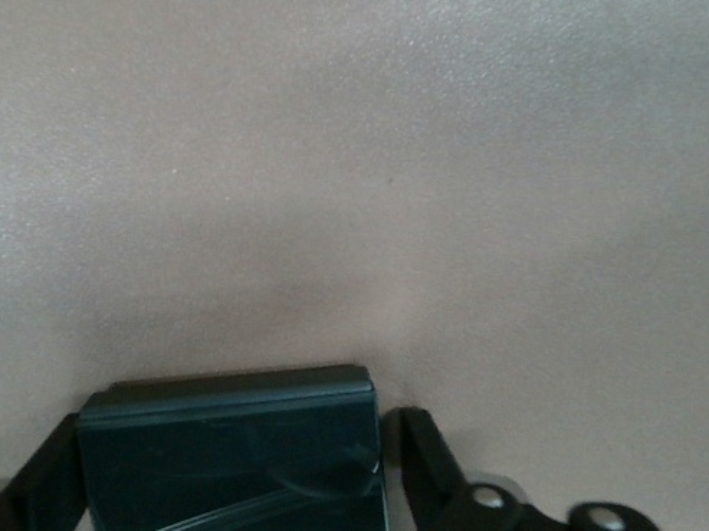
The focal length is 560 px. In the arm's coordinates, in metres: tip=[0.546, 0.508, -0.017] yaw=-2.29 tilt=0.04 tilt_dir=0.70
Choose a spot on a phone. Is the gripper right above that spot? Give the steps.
Phone: pixel (232, 481)
Where the gripper would land: (248, 425)
Gap right in the image ≈ -0.001 m
Gap up in the image ≈ 0.004 m
Image right, in the arm's axes = (cos(yaw), sin(yaw)) = (cos(-2.29), sin(-2.29)) = (-0.659, -0.752)
Image up, in the arm's axes = (-sin(yaw), cos(yaw)) = (0.752, -0.659)
Move = gap right × image right + gap up × image up = -0.001 × (-0.659, -0.752) + 0.004 × (0.752, -0.659) = (0.004, -0.002) m
New position = tip + move = (0.546, 0.508) + (0.004, -0.002) = (0.550, 0.506) m
Length of the move = √(0.004² + (-0.002)²) = 0.004 m
Lined up (within 0.02 m)? 0.004 < 0.02, so yes
